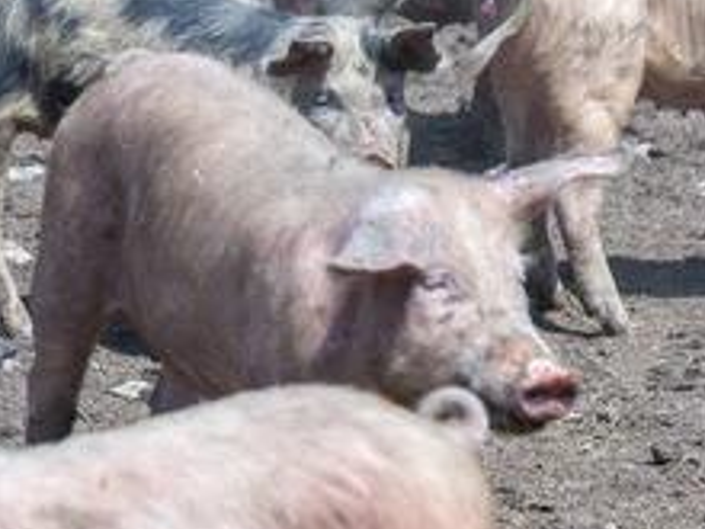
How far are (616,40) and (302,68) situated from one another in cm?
166

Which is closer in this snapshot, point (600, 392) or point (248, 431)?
point (248, 431)

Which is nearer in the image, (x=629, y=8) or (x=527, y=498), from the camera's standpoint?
(x=527, y=498)

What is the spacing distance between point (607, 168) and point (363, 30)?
299 centimetres

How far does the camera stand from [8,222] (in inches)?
549

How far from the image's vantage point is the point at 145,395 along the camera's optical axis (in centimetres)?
1155

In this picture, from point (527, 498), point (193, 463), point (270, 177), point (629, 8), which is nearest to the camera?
point (193, 463)

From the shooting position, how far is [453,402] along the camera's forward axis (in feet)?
24.2

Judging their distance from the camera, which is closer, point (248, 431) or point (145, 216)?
point (248, 431)

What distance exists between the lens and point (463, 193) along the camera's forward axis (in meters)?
8.18

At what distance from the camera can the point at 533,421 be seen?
25.5ft

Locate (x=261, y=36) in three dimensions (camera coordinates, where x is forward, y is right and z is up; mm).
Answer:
(11447, -182, 454)

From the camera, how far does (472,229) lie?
8088 mm

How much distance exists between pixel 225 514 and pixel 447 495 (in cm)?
29

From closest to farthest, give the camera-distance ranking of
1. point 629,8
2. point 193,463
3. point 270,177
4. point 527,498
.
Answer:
point 193,463 → point 270,177 → point 527,498 → point 629,8

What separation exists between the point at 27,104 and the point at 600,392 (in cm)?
134

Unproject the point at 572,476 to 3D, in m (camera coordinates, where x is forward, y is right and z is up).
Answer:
(10.72, 0.41, -0.39)

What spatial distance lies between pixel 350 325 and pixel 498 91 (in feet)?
16.0

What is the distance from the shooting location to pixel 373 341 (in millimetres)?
8029

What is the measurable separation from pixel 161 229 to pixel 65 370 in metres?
0.89

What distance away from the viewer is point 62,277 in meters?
9.52

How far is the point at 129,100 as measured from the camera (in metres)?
9.32

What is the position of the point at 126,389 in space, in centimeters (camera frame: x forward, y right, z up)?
(1165, -46, -25)
